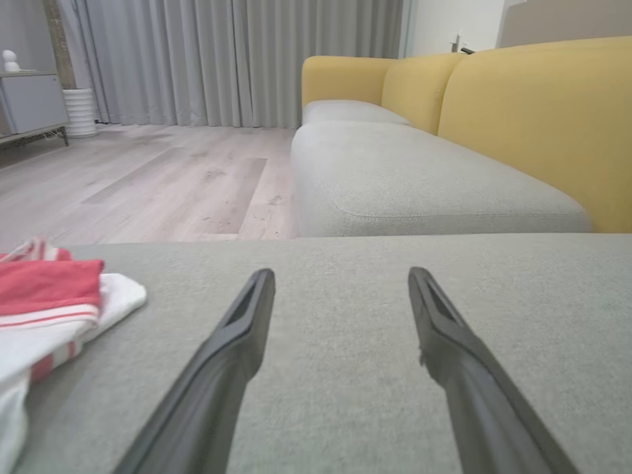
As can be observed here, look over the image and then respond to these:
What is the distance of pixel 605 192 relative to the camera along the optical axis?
65.9 centimetres

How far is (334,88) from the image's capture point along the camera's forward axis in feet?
8.801

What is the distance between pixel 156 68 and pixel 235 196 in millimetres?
2456

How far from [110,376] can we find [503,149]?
114.9 cm

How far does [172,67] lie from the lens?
3304mm

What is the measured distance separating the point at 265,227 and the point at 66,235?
2.283 ft

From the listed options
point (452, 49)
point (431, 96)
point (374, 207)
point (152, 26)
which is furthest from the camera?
point (152, 26)

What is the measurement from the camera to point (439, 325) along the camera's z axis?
0.082 metres

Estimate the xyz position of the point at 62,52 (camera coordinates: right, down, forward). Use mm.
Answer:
(-1924, -1401, 2648)

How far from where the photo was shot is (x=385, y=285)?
11.62 inches

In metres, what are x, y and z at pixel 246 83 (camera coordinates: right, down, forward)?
(-0.675, -1.502, 3.392)

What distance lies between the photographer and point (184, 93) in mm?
3400

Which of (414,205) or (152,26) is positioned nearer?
(414,205)

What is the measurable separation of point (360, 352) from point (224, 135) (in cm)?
307.8

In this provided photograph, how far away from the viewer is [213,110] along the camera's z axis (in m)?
3.479

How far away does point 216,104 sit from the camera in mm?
3455

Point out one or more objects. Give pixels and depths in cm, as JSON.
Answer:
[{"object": "yellow backrest", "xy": [607, 121], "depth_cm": 66.0}]
